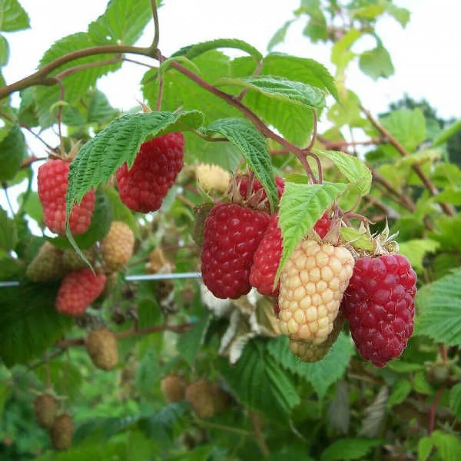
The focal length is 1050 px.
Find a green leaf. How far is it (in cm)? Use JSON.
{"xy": [120, 147], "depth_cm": 30.2}
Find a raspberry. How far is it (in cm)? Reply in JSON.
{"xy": [381, 306], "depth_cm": 30.0}
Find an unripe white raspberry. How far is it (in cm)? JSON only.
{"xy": [313, 289], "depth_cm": 28.8}
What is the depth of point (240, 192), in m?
0.35
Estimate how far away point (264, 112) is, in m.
0.39
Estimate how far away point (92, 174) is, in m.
0.30
